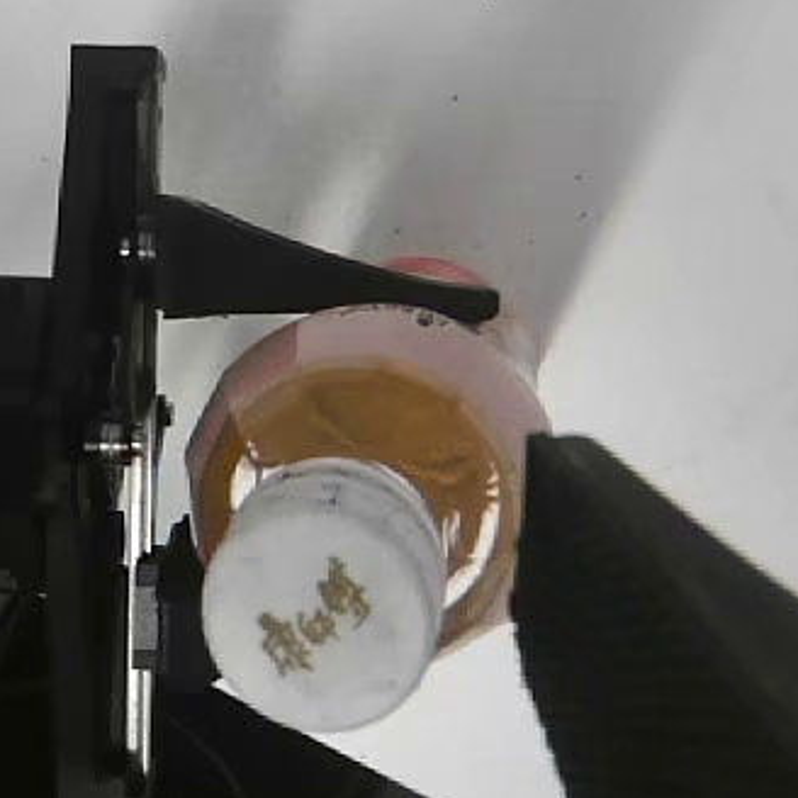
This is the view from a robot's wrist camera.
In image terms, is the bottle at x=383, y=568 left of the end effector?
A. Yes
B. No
B
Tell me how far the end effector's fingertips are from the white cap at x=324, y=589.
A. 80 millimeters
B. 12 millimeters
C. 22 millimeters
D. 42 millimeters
C
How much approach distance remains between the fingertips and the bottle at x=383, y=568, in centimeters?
1.0 centimeters.
